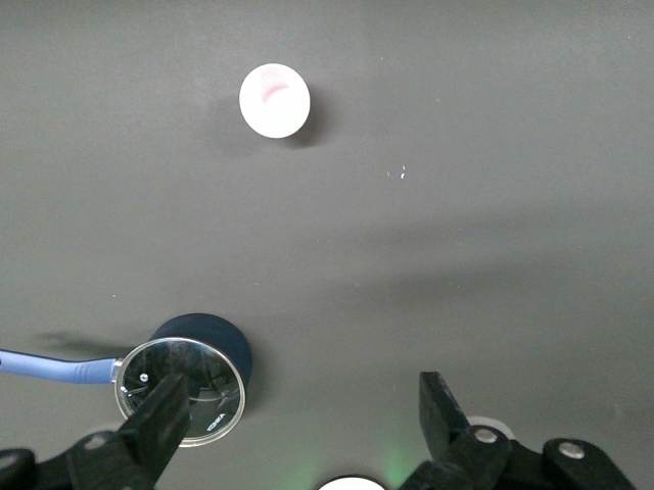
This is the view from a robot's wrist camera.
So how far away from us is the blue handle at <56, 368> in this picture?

52 cm

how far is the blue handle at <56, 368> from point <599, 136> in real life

78 cm

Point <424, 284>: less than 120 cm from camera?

yes

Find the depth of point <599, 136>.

52 cm

